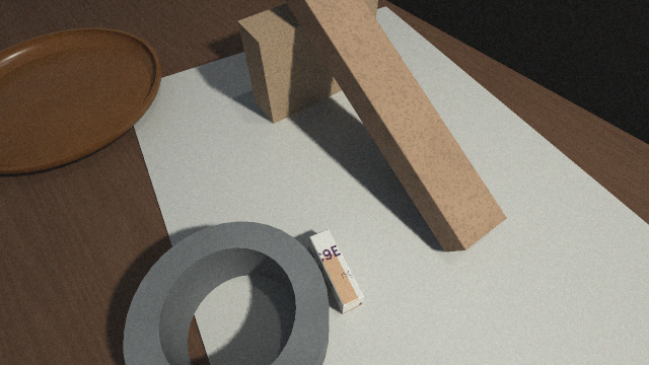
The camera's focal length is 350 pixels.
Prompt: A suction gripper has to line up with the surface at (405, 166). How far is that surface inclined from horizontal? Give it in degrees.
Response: 89

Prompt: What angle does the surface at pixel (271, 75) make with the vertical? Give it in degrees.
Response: 0

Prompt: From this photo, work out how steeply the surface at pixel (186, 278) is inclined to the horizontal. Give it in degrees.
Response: 89

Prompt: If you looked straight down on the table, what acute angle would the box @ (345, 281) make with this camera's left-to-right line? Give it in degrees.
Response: 65

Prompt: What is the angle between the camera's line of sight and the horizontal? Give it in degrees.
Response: 55

